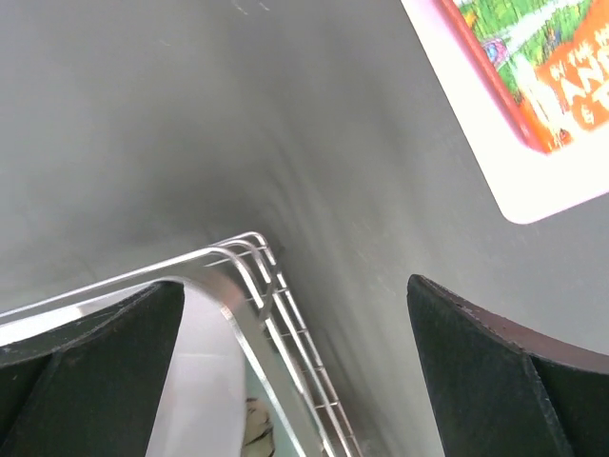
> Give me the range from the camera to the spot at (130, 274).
~26.9 cm
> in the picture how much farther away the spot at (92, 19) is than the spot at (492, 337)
~13.3 cm
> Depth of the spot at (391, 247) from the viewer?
~23.0 cm
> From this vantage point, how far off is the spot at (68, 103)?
~24.0 cm
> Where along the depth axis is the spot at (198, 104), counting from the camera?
~22.3 cm
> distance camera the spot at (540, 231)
~20.9 cm
